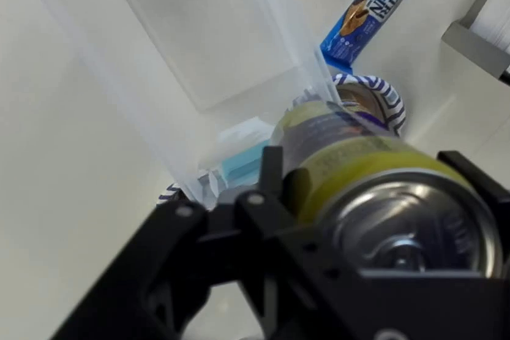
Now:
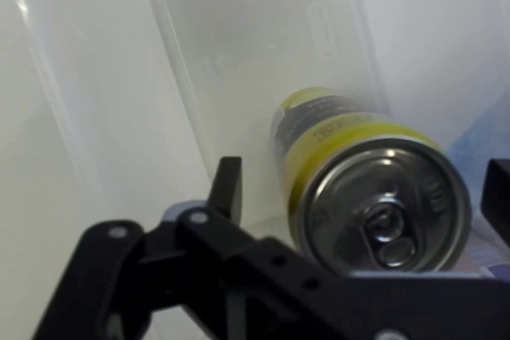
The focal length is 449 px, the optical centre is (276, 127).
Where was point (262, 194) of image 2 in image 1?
[212, 90]
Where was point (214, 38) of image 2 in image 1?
[163, 5]
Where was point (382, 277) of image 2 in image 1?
on the gripper
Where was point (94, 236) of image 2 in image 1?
on the gripper
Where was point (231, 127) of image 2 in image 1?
[185, 55]
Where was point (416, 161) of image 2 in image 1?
moved
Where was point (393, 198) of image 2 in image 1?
moved
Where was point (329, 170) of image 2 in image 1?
moved
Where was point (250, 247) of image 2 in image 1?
on the gripper
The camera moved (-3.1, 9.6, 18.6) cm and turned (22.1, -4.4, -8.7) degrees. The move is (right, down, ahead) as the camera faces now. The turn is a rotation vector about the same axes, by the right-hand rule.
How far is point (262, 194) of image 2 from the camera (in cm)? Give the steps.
In image 1: (212, 90)
Lens distortion: small
Without the rotation = (212, 90) rotated by (-22.1, 4.4, 8.7) degrees = (238, 259)
Shift in y = 259 − 194 = 65 px
Pixels from centre = 259 − 127 = 132 px
Depth = (focal length × move down − pixels from centre × move ahead) ÷ shift = (449 × 9.6 − 132 × 18.6) ÷ 65 = (4310.4 − 2455.2) ÷ 65 = 1855.2 ÷ 65 = 28.5 cm
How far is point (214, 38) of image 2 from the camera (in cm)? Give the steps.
In image 1: (163, 5)
Lens distortion: small
Without the rotation = (163, 5) rotated by (-22.1, 4.4, 8.7) degrees = (208, 169)
Shift in y = 169 − 38 = 131 px
Pixels from centre = 169 − 127 = 42 px
Depth = (focal length × move down − pixels from centre × move ahead) ÷ shift = (449 × 9.6 − 42 × 18.6) ÷ 131 = (4310.4 − 781.2) ÷ 131 = 3529.2 ÷ 131 = 26.9 cm
